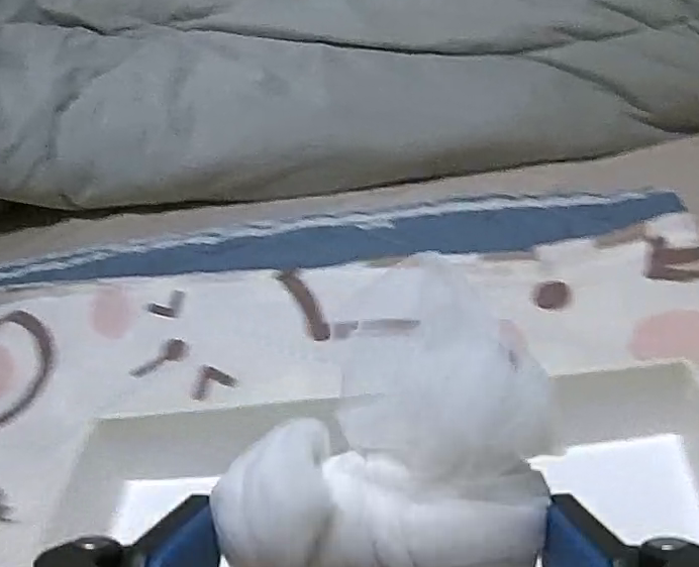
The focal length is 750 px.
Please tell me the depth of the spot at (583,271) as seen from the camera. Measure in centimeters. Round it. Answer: Approximately 48 centimeters.
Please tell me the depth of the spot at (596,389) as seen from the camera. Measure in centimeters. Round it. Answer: Approximately 36 centimeters.
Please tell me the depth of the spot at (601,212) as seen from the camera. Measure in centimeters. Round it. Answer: Approximately 54 centimeters.
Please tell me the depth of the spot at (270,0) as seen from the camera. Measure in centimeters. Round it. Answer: Approximately 72 centimeters.
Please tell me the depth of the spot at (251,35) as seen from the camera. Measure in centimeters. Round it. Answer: Approximately 71 centimeters.
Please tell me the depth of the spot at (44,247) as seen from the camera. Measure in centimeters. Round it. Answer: Approximately 71 centimeters.
